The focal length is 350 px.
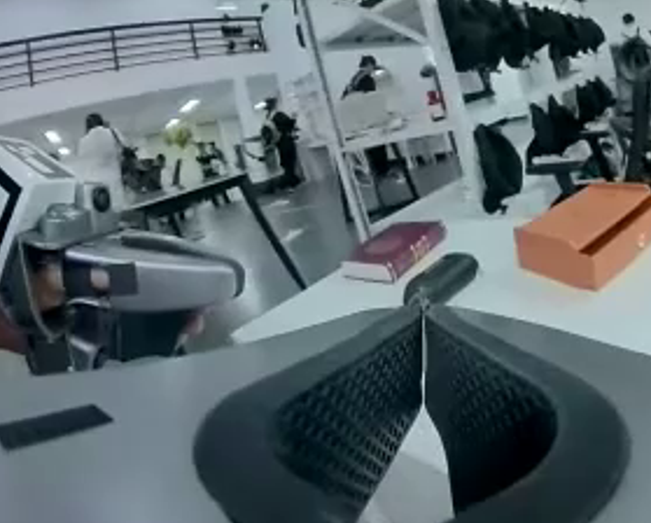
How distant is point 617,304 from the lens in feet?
1.340

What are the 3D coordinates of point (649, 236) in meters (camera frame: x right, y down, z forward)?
(0.536, 0.003, 0.450)

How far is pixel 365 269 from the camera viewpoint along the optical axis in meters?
0.796

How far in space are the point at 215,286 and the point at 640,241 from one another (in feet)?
1.981

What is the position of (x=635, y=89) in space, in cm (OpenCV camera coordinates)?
(106.3, -52.5, 80.6)

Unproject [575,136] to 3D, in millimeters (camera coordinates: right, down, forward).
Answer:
(1023, -461, 1153)

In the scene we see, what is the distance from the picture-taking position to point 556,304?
479 mm

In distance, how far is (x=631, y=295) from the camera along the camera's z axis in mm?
404

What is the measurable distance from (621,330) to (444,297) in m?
0.286

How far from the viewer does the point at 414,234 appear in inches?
33.11

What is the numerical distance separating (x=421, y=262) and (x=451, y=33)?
61.1 centimetres

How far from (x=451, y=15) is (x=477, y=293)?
0.716 metres

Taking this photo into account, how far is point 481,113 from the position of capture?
896 mm

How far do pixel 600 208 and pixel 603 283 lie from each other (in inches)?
6.22

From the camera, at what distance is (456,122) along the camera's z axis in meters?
0.862

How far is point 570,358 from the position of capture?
0.070 meters

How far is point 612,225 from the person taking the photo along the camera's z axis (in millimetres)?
455
